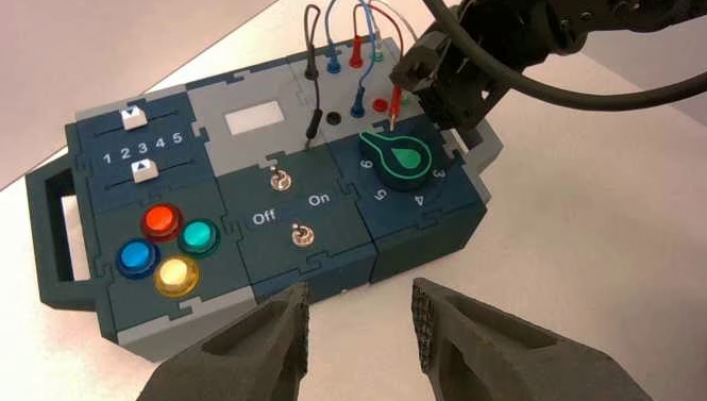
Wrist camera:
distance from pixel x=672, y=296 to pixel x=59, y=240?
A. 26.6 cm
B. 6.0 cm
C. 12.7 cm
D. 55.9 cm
D. 55.9 cm
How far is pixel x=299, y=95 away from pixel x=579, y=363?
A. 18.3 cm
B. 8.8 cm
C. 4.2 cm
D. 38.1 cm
D. 38.1 cm
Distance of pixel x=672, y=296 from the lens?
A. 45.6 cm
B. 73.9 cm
A. 45.6 cm
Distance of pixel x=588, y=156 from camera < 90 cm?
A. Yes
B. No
A. Yes
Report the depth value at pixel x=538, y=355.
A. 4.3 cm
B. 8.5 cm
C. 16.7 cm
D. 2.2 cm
B. 8.5 cm
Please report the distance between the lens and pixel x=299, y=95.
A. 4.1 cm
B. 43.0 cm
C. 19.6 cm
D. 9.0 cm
B. 43.0 cm
